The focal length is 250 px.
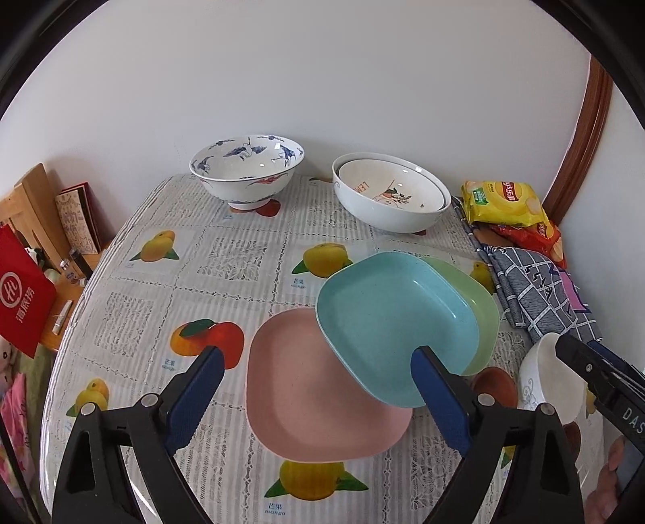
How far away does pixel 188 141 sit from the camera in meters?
0.397

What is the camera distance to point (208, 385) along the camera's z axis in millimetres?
87

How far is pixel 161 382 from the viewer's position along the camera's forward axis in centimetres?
19.8

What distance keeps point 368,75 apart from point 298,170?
23.7 centimetres

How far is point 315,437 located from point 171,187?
0.488 meters

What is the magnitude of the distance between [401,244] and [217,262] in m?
0.253

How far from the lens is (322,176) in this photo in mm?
469

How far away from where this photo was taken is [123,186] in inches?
17.65

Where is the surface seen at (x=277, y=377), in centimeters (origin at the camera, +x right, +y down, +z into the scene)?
(-3.8, 9.0, 21.6)

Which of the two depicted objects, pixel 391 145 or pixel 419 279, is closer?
pixel 419 279

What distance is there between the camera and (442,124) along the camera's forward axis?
1.215 ft

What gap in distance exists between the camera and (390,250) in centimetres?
33.2

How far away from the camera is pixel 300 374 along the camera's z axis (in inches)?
8.67

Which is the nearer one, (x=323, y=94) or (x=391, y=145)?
(x=323, y=94)

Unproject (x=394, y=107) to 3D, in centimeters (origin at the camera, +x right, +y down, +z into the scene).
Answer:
(13.9, -31.8, 35.8)

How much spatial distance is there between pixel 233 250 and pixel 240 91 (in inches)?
11.89

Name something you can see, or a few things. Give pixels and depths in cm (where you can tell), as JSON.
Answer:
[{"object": "red bag", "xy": [22, 290]}, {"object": "crane bowl", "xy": [247, 173]}, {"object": "green plate", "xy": [479, 310], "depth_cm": 27.5}, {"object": "whole pink plate", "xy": [318, 387], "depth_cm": 21.4}, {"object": "chip bags", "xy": [503, 201], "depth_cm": 35.2}, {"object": "blue plate", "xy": [393, 327], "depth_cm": 22.7}]

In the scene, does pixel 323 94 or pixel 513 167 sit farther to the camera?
pixel 513 167
